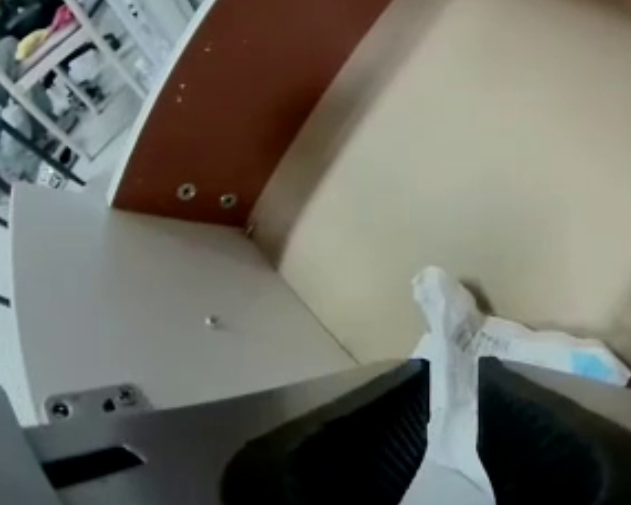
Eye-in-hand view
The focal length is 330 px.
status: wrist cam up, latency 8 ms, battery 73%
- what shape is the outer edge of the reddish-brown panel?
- Its outer edge is curved, like an arc.
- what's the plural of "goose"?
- geese
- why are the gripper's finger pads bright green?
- They're not green, they're black.
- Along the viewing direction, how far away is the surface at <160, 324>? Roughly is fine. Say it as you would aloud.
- Eighteen centimetres.
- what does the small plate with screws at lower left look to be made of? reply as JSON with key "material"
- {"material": "metal"}
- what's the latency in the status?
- 8 ms
